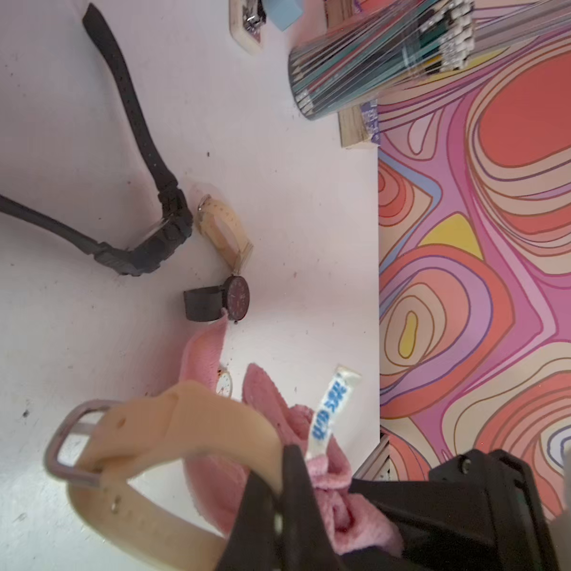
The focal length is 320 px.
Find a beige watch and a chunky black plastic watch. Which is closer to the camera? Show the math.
Beige watch: at (218, 222), depth ≈ 28.1 cm
Chunky black plastic watch: at (132, 262), depth ≈ 19.5 cm
Depths: 19.5 < 28.1
Closer: chunky black plastic watch
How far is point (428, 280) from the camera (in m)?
0.653
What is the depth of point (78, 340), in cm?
20.2
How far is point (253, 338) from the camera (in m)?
0.341
